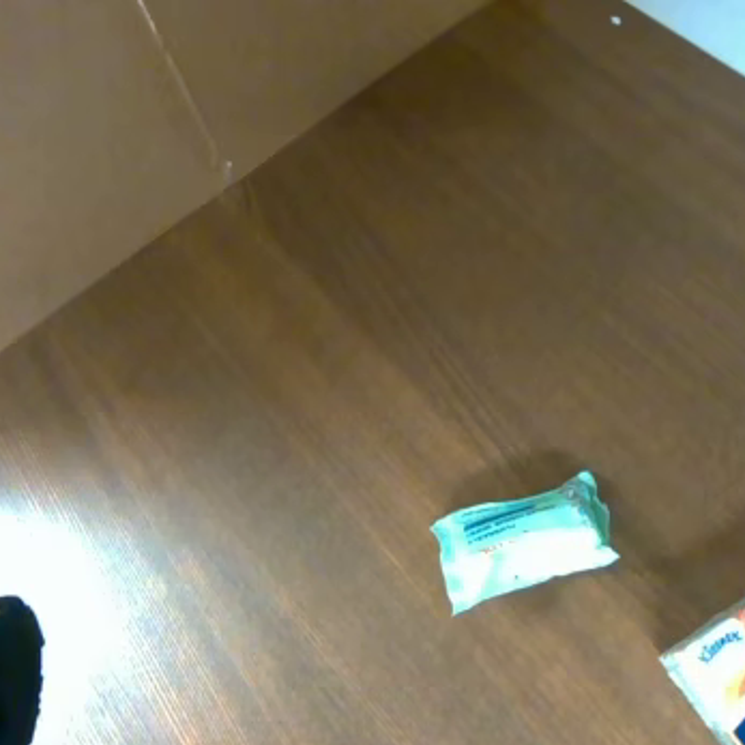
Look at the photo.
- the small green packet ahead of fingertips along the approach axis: 29 cm
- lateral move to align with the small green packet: Right 6 cm
